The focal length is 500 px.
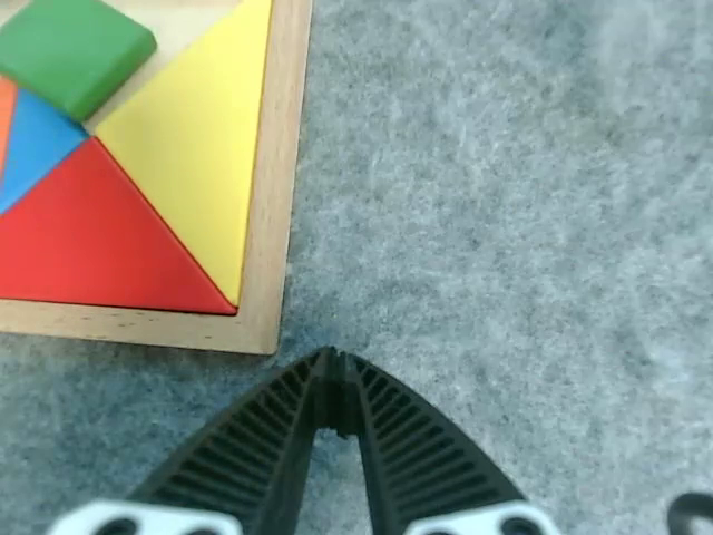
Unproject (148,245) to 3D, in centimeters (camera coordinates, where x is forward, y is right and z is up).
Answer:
(13.8, -6.0, 0.6)

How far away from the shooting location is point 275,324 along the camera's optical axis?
5.48 inches

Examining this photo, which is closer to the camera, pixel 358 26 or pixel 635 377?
pixel 635 377

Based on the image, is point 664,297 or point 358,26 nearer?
point 664,297

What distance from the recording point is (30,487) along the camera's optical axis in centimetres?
14.1

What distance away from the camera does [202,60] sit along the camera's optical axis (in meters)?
0.145

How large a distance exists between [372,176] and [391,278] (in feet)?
0.099

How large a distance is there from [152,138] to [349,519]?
0.117 meters

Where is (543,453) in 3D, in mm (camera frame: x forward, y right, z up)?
(129, 45, -47)

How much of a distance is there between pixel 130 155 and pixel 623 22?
146 mm

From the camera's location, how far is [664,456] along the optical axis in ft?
0.414

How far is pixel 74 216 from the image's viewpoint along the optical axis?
5.57 inches

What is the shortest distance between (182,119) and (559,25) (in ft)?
0.369

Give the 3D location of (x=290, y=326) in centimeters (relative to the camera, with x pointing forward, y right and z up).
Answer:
(14.1, -2.2, -1.6)

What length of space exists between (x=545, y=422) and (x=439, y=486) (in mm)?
58

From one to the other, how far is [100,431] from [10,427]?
1.11 inches

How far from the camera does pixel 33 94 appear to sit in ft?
0.489

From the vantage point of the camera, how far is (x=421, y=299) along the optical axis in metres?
0.139

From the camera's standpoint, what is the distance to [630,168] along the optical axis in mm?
138

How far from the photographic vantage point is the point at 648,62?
0.142 metres
